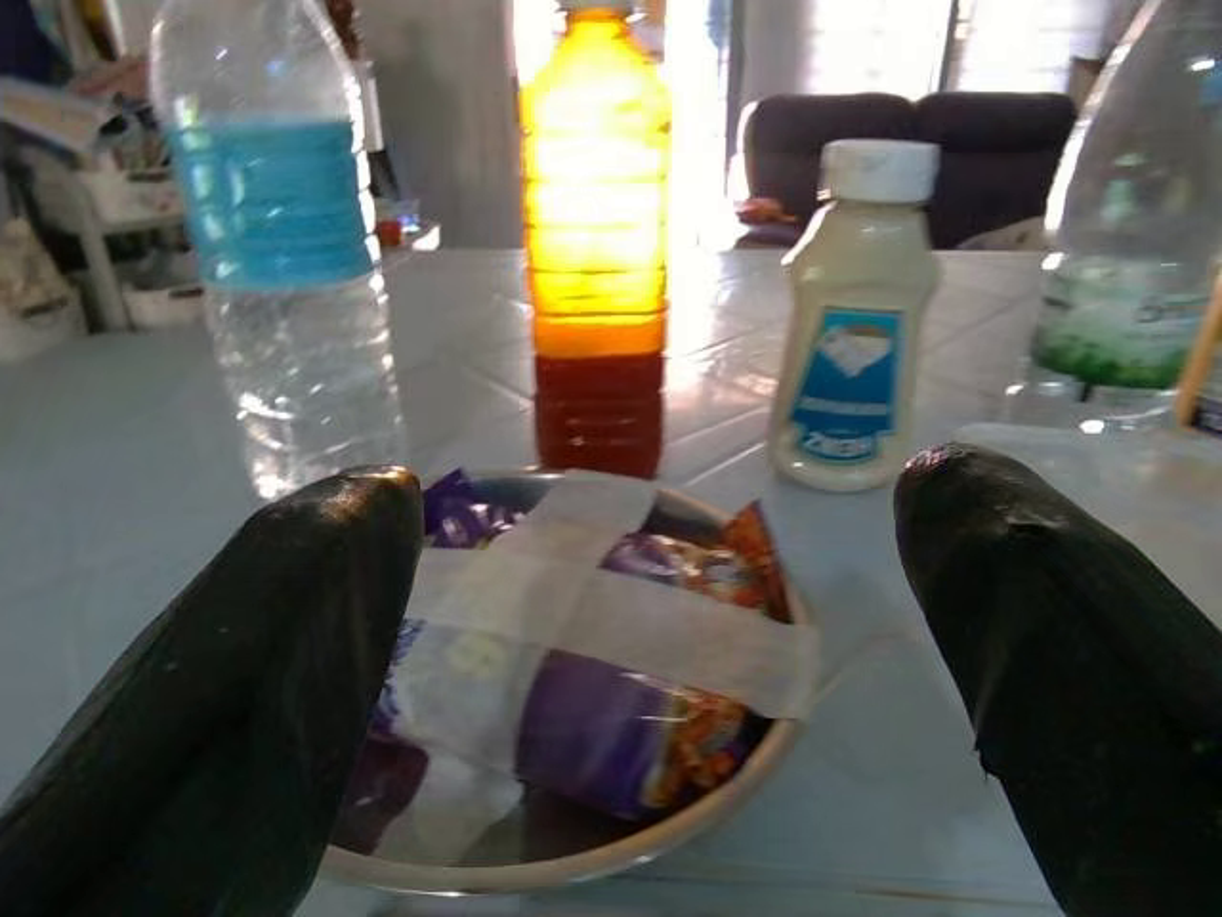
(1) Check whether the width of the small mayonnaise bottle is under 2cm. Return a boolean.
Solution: False
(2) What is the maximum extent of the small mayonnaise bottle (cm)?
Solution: 13.8cm.
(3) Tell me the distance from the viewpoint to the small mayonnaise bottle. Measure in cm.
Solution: 30.0cm.
